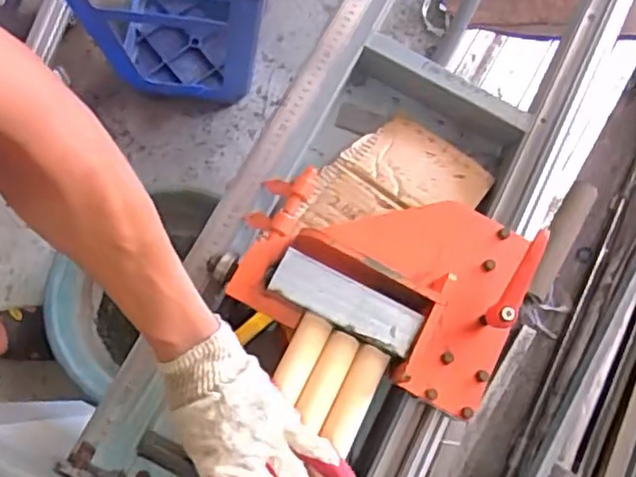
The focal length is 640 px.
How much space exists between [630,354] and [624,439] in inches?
6.56

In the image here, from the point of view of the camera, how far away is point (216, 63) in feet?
4.42

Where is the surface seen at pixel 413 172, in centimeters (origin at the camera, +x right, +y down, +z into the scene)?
(10.4, -7.2, 69.0)

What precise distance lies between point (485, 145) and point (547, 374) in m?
0.68

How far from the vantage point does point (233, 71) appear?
1335 mm

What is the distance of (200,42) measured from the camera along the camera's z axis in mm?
1336

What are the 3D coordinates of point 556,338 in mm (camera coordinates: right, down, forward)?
(480, 201, 1270)

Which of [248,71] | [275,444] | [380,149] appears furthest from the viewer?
[248,71]

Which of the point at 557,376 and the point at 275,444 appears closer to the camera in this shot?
the point at 275,444

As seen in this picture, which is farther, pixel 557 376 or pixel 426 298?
pixel 557 376

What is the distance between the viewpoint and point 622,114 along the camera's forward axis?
1428mm

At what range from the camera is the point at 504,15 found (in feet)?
4.67

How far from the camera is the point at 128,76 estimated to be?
1275mm

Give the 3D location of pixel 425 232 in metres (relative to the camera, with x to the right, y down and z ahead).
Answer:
(0.101, -0.006, 0.595)

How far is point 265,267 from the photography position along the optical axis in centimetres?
56.6

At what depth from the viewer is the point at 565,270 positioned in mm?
1322

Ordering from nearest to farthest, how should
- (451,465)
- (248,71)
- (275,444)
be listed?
(275,444) < (451,465) < (248,71)

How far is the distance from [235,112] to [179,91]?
121 mm

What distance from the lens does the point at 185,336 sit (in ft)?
1.56

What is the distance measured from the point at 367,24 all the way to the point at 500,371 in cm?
76.6

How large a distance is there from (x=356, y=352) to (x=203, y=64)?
97.7 cm

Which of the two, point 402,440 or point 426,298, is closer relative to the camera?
point 426,298

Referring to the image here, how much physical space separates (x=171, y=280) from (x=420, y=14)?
117.2 cm
